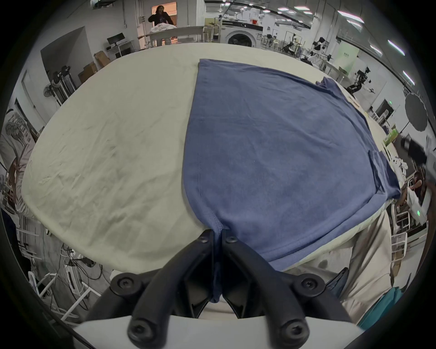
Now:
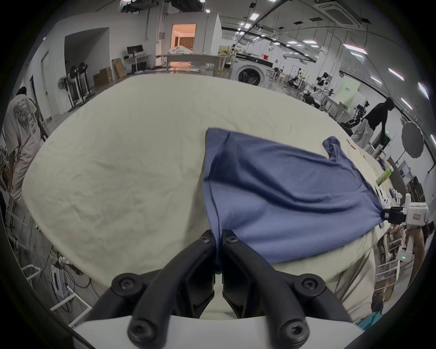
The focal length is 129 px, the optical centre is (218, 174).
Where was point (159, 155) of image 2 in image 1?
[140, 103]
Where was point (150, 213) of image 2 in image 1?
[125, 152]
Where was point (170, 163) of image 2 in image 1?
[150, 105]
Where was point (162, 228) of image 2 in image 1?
[136, 165]
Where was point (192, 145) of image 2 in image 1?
[174, 89]
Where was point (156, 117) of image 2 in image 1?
[139, 78]
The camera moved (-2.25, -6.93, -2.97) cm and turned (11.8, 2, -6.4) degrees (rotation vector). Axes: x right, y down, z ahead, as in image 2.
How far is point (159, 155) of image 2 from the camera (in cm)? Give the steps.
In image 1: (140, 103)
Lens distortion: too large to triangulate
Depth by eye ≈ 23.3 cm
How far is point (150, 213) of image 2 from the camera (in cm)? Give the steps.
In image 1: (125, 152)
Lens distortion: too large to triangulate
Depth by eye ≈ 16.6 cm
